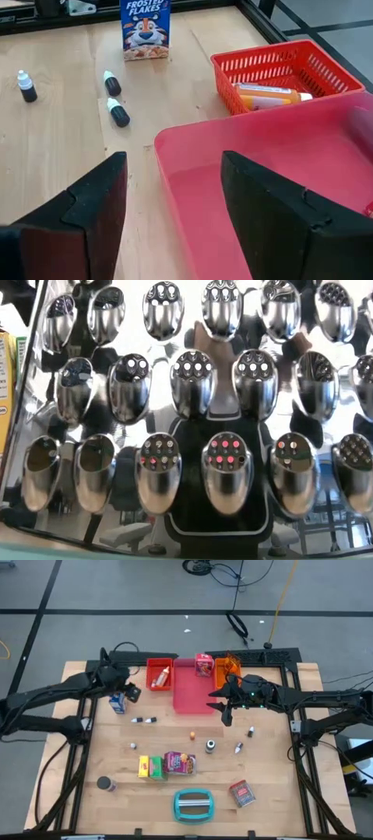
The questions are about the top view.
To grab the blue-white cereal box seen at (144, 16), do I steer left or right? left
Measured only along the gripper's pointing direction, how far away from the fingertips is the blue-white cereal box seen at (144, 16)? 36.8 cm
